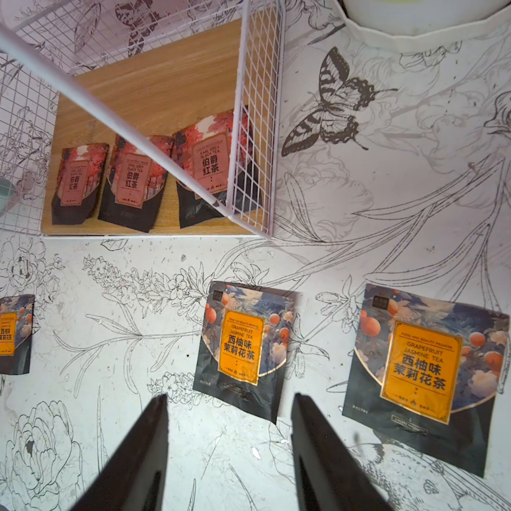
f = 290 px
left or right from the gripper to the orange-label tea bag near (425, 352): right
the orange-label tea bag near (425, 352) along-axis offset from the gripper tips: 77 millimeters
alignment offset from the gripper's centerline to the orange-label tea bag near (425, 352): right by 126 millimeters; down by 50 millimeters
